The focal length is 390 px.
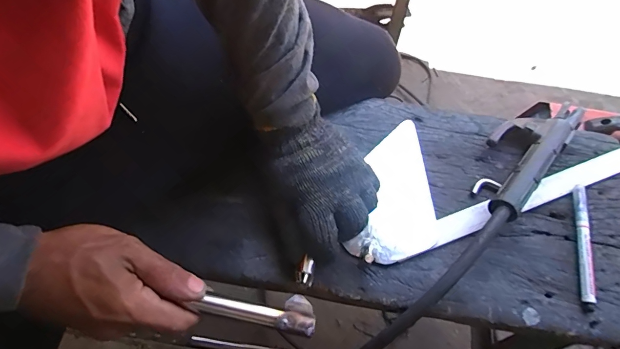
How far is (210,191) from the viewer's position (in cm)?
40.6

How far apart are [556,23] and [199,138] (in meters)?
1.383

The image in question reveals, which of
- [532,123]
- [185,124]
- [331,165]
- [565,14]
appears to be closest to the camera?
[331,165]

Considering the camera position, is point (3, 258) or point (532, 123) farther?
point (532, 123)

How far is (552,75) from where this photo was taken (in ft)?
4.520

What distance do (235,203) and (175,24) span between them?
0.629 ft

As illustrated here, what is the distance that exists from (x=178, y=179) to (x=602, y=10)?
4.917 feet

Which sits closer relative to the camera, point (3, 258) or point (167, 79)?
point (3, 258)

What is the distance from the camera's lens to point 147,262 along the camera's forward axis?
29.1 cm

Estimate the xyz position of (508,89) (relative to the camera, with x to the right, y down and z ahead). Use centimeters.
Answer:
(51.6, -22.0, 100.7)

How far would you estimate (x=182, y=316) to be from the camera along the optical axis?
0.977 feet

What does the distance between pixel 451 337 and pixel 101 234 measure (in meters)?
0.668

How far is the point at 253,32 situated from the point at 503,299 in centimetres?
34.1

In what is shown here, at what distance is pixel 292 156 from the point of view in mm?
366

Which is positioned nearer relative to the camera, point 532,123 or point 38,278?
point 38,278

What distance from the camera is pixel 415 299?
381 millimetres

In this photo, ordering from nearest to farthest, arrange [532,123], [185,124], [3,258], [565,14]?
[3,258] → [185,124] → [532,123] → [565,14]

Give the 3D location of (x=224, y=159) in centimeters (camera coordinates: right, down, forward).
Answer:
(-9.0, -1.6, 40.8)

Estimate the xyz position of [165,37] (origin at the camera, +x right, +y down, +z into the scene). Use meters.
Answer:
(-0.144, -0.137, 0.387)

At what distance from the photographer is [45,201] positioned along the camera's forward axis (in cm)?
34.1

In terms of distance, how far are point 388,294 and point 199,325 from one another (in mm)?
479

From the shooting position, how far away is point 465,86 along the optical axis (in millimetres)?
1022

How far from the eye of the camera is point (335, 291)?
378mm
